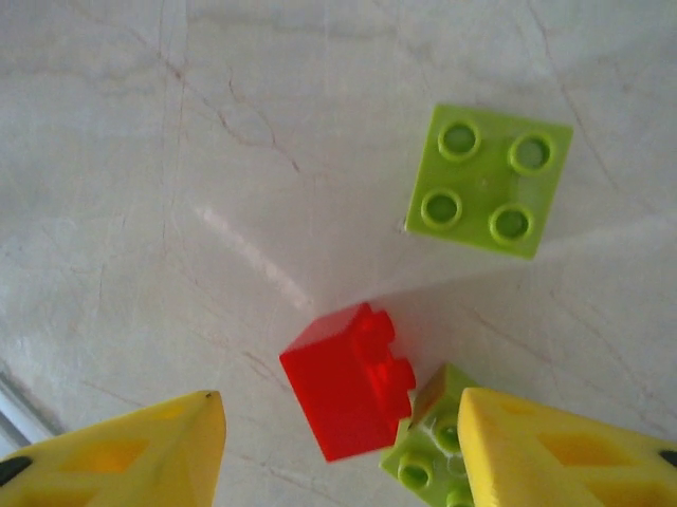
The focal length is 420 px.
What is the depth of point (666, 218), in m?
0.106
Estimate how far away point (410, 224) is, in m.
0.104
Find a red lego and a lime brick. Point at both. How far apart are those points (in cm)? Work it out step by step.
Red lego: at (351, 386), depth ~ 10.3 cm
Lime brick: at (490, 169), depth ~ 9.5 cm
Offset in the image plane ~ 6.1 cm
Depth offset = 10.3 - 9.5 = 0.8 cm
Distance = sqrt(offset in the image plane**2 + depth offset**2) = sqrt(6.1**2 + 0.8**2) = 6.2 cm
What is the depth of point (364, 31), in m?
0.117
